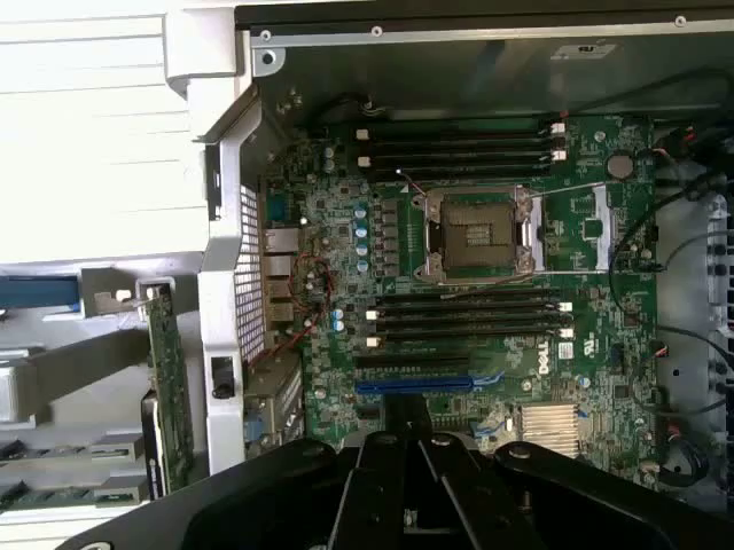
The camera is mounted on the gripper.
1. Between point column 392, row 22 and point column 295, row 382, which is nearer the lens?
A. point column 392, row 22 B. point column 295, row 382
A. point column 392, row 22
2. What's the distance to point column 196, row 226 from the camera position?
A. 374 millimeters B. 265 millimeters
A. 374 millimeters
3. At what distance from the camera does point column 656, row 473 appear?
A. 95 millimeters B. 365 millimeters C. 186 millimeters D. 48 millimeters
B. 365 millimeters
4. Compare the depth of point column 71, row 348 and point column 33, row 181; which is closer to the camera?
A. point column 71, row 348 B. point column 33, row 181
A. point column 71, row 348
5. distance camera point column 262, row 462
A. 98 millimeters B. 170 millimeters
A. 98 millimeters
